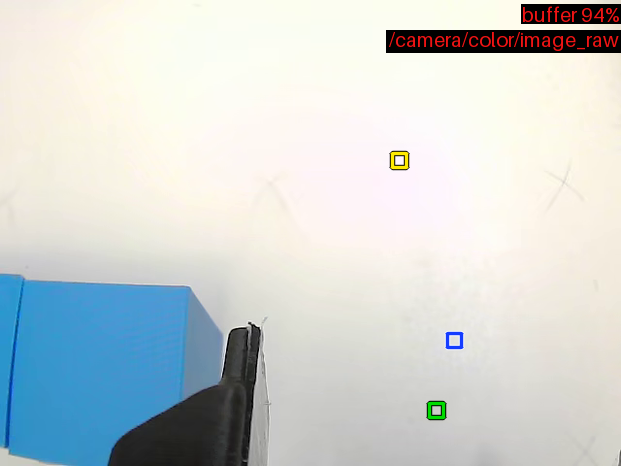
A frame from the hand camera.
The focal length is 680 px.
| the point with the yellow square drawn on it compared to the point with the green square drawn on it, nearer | the point with the green square drawn on it |
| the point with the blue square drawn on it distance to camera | 8.3 inches |
